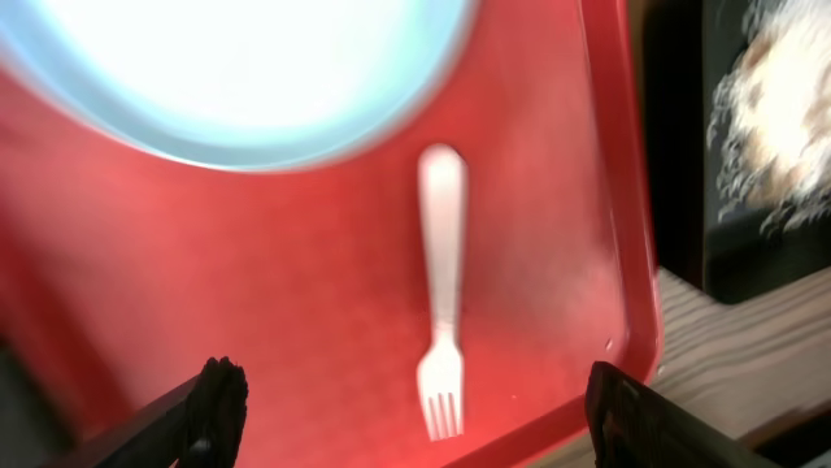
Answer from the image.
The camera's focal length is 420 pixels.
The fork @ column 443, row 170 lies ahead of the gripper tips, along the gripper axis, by 12.9 cm.
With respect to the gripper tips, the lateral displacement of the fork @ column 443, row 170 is 1.4 cm to the right.
